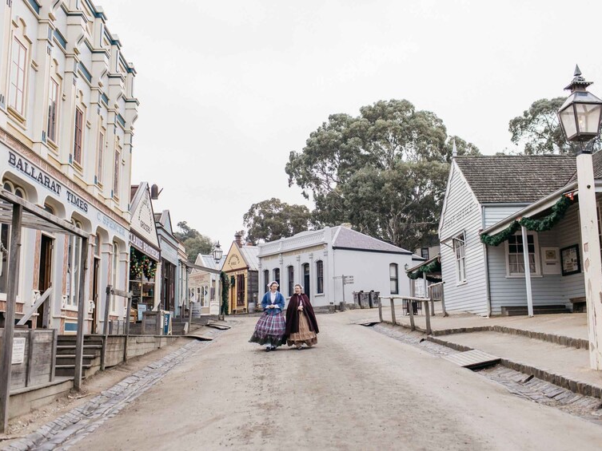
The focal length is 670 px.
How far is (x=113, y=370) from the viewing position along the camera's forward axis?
43.5 feet

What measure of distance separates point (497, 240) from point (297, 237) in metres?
24.9

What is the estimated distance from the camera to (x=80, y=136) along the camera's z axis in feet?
56.0

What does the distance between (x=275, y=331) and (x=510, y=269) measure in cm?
994

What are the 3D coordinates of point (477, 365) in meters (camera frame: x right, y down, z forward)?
(3.10, 2.47, 11.82)

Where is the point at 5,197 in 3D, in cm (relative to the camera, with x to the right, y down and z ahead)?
(-326, -31, 742)

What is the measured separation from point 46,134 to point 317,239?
29.1 meters

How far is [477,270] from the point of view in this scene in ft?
74.9

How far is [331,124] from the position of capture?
54200 millimetres

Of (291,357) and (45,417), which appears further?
(291,357)

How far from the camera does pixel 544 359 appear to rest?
1127cm

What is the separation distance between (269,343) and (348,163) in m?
38.2

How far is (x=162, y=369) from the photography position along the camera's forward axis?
1401cm

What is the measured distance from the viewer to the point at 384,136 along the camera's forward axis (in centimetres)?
5094

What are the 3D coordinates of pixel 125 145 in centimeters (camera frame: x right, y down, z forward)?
(-566, -258, 2175)

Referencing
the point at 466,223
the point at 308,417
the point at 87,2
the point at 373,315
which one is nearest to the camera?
the point at 308,417

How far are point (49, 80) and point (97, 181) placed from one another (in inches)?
170

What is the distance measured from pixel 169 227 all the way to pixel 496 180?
15312 mm

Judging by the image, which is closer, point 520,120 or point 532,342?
point 532,342

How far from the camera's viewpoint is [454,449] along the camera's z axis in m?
6.00

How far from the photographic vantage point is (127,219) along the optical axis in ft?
70.3

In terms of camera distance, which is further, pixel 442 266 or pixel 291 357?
pixel 442 266

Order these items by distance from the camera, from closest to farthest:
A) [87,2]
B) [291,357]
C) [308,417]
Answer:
[308,417] < [291,357] < [87,2]
